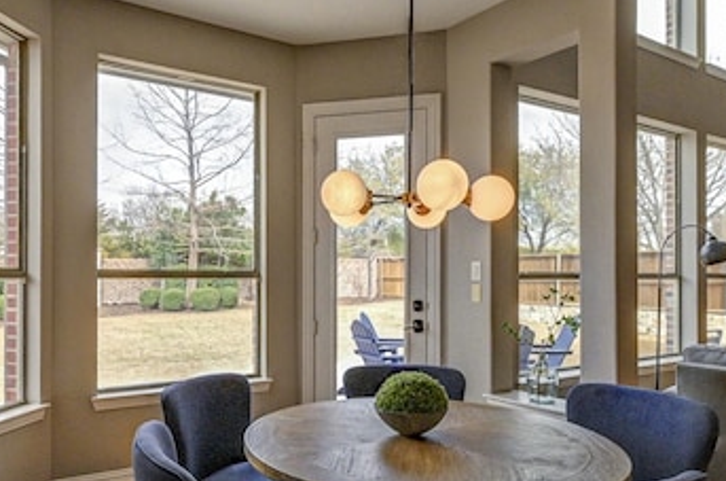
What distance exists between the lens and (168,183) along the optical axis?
12.5 feet

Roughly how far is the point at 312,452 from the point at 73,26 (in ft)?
9.42

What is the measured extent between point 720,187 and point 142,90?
532 cm

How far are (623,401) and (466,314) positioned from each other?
1793mm

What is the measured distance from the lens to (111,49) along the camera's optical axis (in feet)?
11.7

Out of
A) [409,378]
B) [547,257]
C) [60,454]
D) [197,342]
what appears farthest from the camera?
[547,257]

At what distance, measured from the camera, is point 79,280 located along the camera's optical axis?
333 centimetres

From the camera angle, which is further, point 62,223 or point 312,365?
point 312,365

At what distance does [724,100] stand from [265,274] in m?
4.51

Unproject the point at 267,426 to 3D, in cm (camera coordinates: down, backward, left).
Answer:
(62, -202, 32)

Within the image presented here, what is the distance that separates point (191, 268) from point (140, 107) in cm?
103

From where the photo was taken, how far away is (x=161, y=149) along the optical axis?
3.81 metres

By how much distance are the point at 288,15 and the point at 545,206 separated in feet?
7.04

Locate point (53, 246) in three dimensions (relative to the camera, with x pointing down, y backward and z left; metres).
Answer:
(0.03, -3.24, 1.69)

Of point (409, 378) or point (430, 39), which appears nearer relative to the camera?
point (409, 378)

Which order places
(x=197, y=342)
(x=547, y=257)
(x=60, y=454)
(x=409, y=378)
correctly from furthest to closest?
(x=547, y=257), (x=197, y=342), (x=60, y=454), (x=409, y=378)

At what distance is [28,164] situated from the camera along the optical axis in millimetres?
3171

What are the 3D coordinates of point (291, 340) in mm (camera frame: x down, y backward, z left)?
(683, -4206, 501)

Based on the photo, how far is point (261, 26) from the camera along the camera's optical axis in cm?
409

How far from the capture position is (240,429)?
253cm

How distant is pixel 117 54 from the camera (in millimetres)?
3596

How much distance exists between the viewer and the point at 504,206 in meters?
2.33

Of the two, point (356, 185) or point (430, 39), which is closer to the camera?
point (356, 185)
